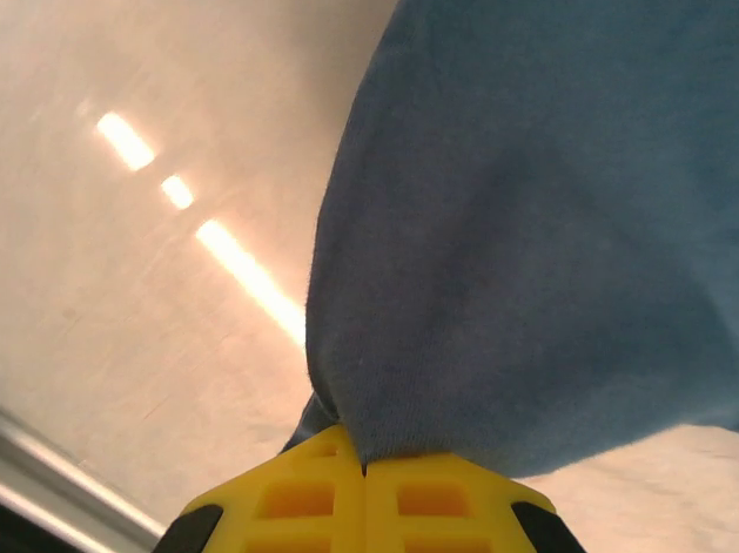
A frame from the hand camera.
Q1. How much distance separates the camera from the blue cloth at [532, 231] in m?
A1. ~0.141 meters.

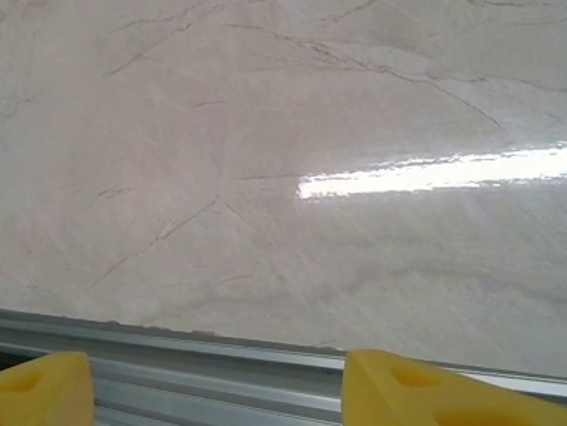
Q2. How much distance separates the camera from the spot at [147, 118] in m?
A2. ~0.277 meters.

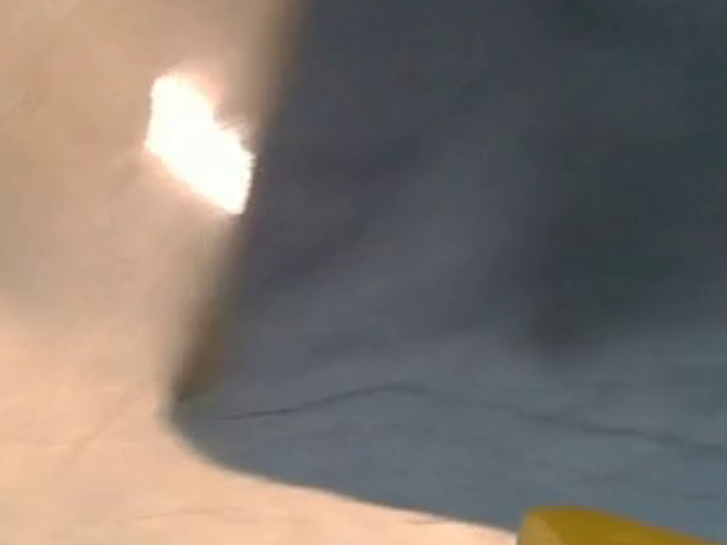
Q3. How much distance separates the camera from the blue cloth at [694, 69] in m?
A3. ~0.098 meters.

